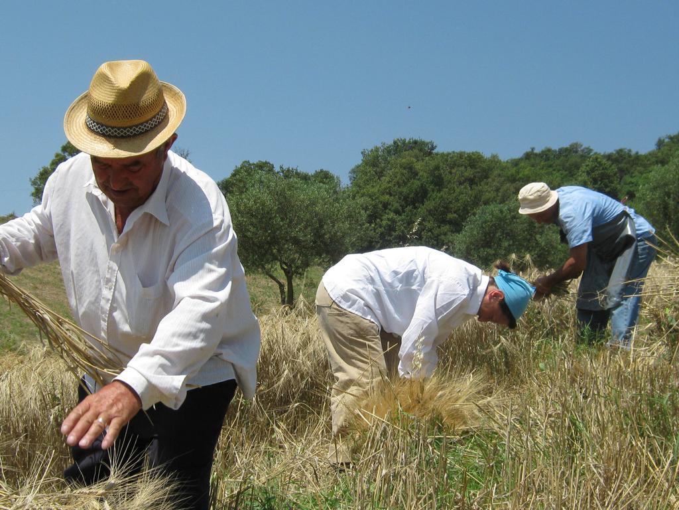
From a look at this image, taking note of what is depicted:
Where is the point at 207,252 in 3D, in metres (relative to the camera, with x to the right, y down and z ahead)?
(-0.42, -0.01, 2.29)

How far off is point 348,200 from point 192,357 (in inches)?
381

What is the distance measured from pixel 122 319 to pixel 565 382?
7.69ft

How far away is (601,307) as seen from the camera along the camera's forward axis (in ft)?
19.7

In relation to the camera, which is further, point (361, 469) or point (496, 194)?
point (496, 194)

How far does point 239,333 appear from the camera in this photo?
8.47ft

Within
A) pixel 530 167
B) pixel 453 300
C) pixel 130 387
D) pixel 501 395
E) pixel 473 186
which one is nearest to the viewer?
pixel 130 387

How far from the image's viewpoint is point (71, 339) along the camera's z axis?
2.36 metres

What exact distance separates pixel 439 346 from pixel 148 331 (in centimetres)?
366

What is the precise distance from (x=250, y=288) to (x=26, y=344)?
7227 millimetres

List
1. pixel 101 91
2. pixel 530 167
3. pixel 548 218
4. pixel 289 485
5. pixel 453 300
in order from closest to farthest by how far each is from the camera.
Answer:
pixel 101 91 < pixel 289 485 < pixel 453 300 < pixel 548 218 < pixel 530 167

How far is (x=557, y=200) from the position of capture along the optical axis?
19.5 ft

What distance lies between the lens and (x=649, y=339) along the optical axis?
16.5ft

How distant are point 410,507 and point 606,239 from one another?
410 centimetres

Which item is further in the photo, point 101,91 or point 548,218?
point 548,218

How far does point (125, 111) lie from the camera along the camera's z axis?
7.45ft

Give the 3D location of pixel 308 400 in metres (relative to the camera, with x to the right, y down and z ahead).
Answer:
(-0.22, 1.05, 5.27)

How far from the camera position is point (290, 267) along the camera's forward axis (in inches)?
425

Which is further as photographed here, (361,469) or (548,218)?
(548,218)

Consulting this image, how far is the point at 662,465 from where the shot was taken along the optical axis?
9.29 feet

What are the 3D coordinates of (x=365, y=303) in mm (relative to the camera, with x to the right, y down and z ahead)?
(148, 282, 4203)

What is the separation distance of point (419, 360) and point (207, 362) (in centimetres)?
165

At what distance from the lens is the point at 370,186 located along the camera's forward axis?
21359mm
